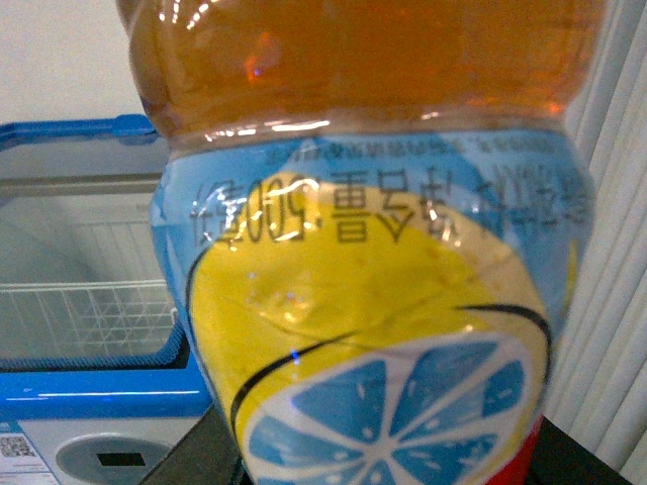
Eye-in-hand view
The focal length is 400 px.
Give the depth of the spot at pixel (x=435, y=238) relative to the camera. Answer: The depth is 89 mm.
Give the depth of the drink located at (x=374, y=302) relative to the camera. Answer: The depth is 79 mm.
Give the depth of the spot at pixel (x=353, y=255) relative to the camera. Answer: The depth is 84 mm.
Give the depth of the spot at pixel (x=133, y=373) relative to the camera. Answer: The depth is 325 mm.
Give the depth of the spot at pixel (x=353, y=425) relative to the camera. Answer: The depth is 65 mm.
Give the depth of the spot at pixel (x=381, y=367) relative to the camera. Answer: The depth is 68 mm.
